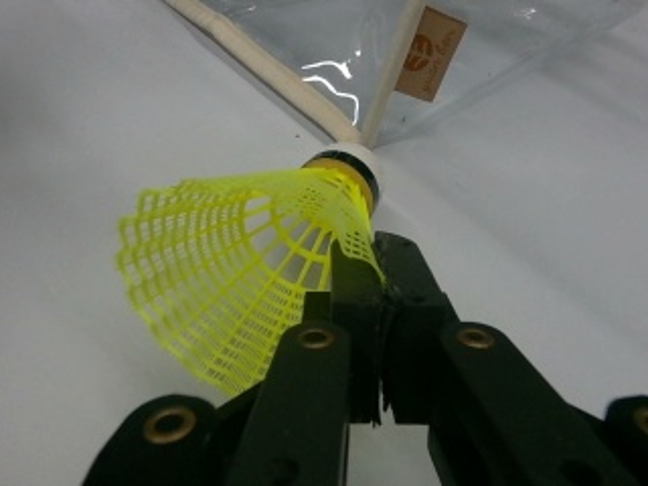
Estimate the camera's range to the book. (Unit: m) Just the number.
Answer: Can't see any book.
Any brown label in view? Yes or no?
Answer: Yes.
Say how far pixel [444, 43] is from pixel [606, 205]. (Unit: m) Just the number.
Answer: 0.093
